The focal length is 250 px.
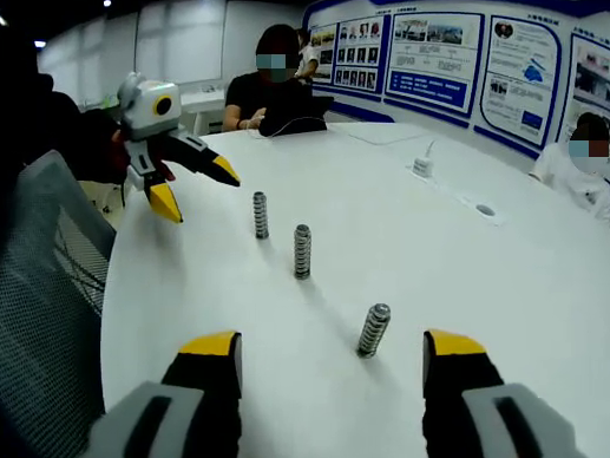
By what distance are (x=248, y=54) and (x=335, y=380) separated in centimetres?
485.1

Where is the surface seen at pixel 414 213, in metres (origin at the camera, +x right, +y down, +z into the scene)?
(0.169, -0.024, 0.359)

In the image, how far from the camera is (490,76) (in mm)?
1329

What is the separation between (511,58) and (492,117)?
0.576 m

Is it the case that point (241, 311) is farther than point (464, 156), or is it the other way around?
point (464, 156)

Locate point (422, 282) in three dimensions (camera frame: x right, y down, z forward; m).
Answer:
(0.124, 0.059, 0.240)

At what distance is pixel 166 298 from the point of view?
0.702ft

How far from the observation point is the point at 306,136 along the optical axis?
70.5 cm

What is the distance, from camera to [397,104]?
2.409 meters

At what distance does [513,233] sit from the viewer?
1.048 feet

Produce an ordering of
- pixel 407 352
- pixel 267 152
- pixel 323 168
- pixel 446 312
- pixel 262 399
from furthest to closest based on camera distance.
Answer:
pixel 267 152
pixel 323 168
pixel 446 312
pixel 407 352
pixel 262 399

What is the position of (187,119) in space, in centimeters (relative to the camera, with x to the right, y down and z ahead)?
(-132.5, -116.2, 232.8)

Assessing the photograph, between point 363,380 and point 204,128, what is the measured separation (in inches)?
101.58

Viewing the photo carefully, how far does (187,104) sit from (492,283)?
84.03 inches

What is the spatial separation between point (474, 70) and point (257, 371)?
7.970 feet

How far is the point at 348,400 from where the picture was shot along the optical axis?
0.144 m

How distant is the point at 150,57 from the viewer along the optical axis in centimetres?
277.6

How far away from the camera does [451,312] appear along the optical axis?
204 mm

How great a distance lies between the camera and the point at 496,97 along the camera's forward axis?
1368mm

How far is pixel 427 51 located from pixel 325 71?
2.020 meters

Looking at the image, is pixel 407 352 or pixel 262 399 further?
pixel 407 352

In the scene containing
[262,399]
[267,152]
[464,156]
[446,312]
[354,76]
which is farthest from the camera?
[354,76]

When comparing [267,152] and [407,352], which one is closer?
[407,352]
